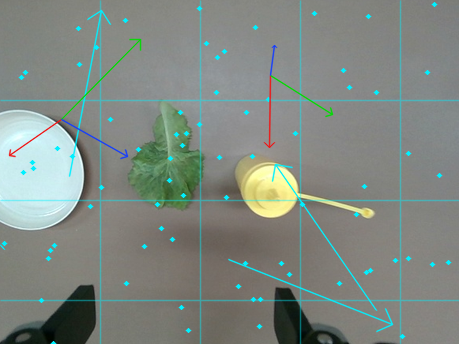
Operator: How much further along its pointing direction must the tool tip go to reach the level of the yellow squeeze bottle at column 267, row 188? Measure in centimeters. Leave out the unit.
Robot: 18.3
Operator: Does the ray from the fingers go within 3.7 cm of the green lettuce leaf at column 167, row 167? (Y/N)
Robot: N
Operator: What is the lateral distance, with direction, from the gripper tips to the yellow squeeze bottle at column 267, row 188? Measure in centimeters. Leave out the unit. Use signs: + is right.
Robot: 7.9
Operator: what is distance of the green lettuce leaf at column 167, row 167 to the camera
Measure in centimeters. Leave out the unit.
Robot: 49.5
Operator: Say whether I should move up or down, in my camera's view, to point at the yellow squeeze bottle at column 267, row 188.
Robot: up
